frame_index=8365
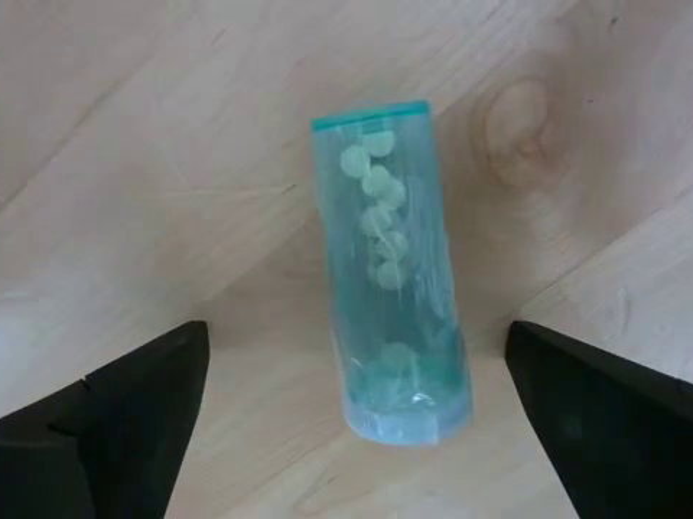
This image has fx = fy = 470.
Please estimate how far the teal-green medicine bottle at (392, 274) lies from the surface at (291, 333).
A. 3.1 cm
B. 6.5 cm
A. 3.1 cm
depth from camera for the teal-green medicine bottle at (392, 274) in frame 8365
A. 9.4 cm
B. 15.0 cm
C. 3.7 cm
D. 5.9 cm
A. 9.4 cm
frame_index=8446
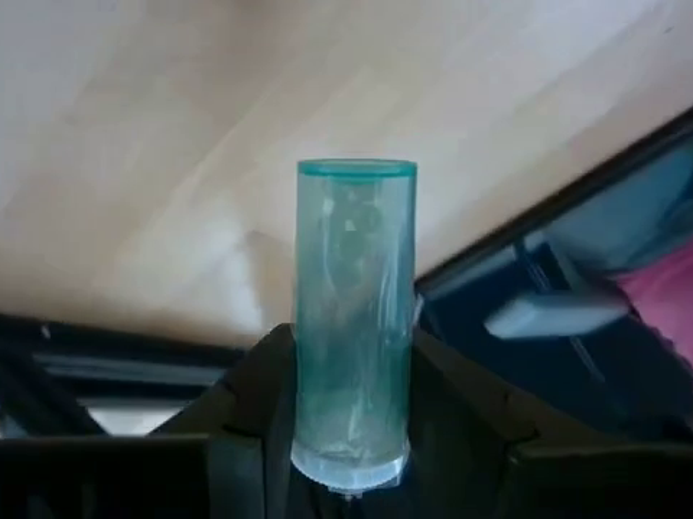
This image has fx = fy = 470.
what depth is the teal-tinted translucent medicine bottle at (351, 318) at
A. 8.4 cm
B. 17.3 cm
A. 8.4 cm
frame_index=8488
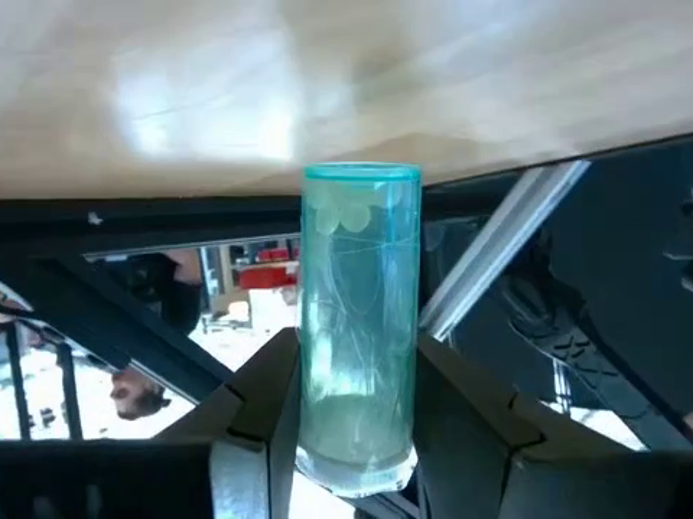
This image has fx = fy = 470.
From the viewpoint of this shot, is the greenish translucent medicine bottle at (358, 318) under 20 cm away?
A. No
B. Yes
B. Yes
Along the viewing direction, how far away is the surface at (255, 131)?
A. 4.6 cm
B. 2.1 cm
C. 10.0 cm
C. 10.0 cm
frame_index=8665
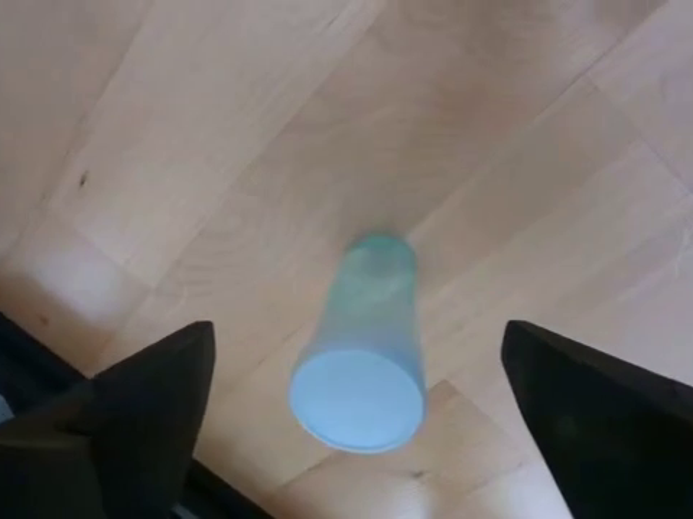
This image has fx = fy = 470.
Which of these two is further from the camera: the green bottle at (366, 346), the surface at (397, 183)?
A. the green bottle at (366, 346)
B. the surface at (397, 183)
B. the surface at (397, 183)
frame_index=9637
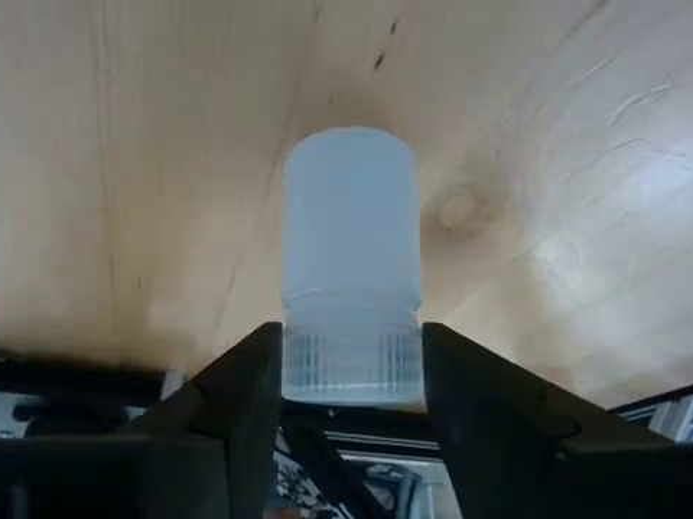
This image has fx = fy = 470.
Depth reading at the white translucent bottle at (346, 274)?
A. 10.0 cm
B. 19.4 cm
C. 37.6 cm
A. 10.0 cm
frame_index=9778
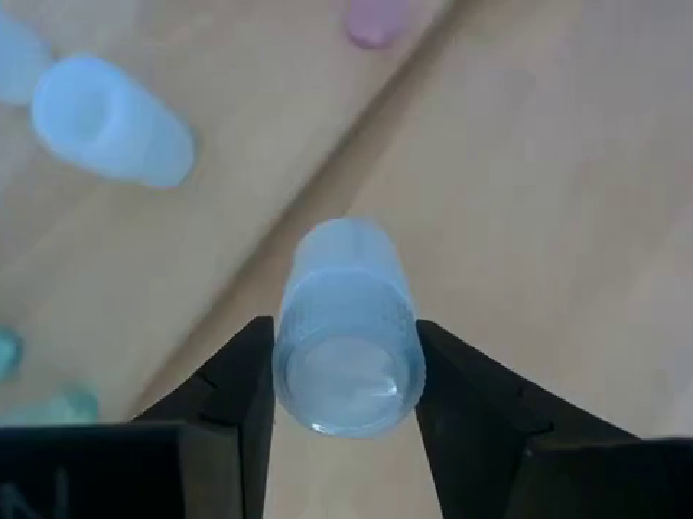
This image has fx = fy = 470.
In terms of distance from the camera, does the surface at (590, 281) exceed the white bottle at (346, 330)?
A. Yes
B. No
A. Yes
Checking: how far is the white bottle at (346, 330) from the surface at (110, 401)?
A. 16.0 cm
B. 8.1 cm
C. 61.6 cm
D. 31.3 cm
A. 16.0 cm
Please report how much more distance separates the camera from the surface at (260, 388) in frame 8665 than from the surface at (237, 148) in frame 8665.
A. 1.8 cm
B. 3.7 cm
B. 3.7 cm
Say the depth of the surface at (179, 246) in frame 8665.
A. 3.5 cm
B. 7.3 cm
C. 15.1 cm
C. 15.1 cm
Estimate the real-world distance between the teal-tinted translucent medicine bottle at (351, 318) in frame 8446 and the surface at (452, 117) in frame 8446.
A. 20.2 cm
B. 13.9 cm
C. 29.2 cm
B. 13.9 cm
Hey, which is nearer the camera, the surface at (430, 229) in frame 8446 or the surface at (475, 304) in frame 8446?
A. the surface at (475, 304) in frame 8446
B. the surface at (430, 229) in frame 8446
B. the surface at (430, 229) in frame 8446
